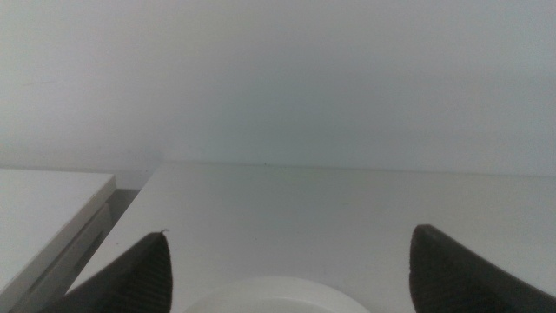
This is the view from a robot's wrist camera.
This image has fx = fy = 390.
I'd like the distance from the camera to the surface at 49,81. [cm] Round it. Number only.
61
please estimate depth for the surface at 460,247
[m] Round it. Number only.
0.10
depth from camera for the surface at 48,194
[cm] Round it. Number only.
55
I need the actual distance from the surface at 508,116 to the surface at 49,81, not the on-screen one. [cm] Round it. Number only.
71
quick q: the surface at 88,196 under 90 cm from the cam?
Yes
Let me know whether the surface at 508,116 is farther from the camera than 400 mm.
Yes
